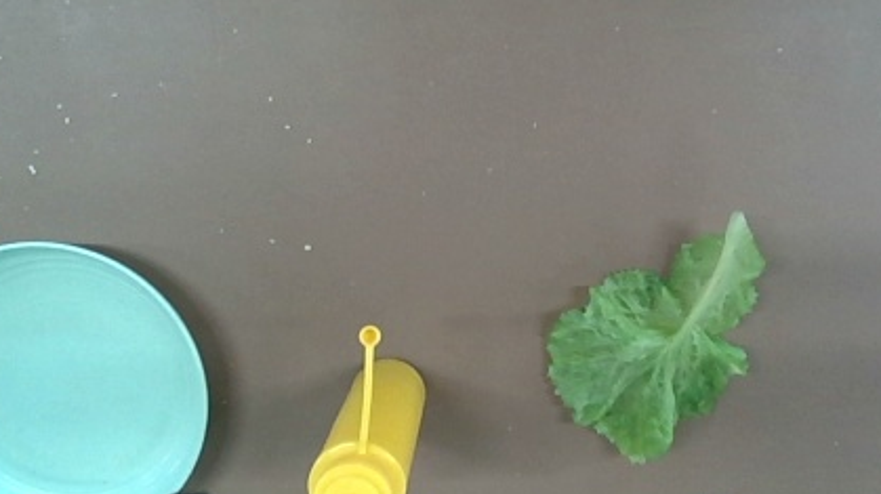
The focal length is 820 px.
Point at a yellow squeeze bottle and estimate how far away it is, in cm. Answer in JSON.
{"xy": [360, 476], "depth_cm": 38.5}
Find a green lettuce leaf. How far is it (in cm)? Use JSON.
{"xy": [644, 360], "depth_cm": 52.0}
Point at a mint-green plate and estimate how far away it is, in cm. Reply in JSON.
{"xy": [47, 385], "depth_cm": 52.4}
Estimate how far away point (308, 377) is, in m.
0.533
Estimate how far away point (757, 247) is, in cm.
52.8
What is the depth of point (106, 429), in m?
0.528
